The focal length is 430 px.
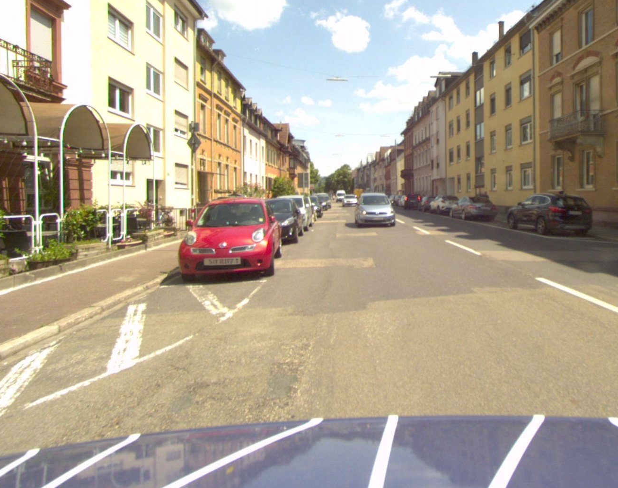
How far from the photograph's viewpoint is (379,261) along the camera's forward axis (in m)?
10.3

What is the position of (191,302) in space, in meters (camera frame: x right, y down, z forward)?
(-1.74, 0.90, 7.49)

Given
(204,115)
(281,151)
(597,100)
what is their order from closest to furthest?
1. (597,100)
2. (204,115)
3. (281,151)

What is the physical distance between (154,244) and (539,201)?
13531mm

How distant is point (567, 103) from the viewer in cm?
1874

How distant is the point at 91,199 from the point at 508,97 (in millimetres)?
24389

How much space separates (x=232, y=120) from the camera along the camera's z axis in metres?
33.6

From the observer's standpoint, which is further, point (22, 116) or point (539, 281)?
point (22, 116)

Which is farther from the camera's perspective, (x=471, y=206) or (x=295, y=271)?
(x=471, y=206)

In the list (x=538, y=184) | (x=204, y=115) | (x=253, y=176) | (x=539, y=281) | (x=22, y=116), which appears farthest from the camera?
(x=253, y=176)

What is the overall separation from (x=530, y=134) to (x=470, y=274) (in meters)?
19.7

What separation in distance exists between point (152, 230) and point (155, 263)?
3.66 metres

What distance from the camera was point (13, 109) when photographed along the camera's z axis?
29.7 feet

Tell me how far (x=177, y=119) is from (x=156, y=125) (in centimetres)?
243

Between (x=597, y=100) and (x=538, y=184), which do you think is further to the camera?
(x=538, y=184)

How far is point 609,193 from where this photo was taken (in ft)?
52.1

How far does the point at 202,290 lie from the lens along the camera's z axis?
27.4 ft

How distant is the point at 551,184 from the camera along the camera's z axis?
20802mm

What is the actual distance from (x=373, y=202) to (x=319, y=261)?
12022 mm

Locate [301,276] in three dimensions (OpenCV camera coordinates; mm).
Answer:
(-50, 636, 9009)

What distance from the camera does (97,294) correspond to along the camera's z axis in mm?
8301

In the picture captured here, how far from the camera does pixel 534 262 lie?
906cm

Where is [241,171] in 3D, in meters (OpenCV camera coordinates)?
(-5.13, -6.04, 36.86)
